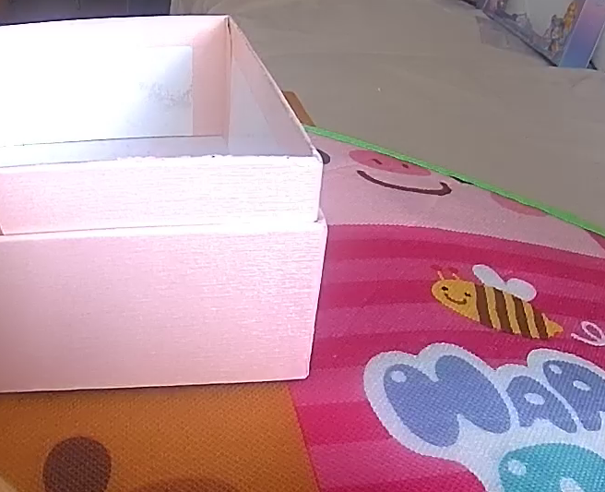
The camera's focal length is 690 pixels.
- pixel (58, 50) depth estimate: 12.8 in.
- nearer to lens (pixel (537, 244) / pixel (86, 346)): Pixel (86, 346).
- camera range gap pixel (519, 214) over pixel (423, 468): 6.9 in.
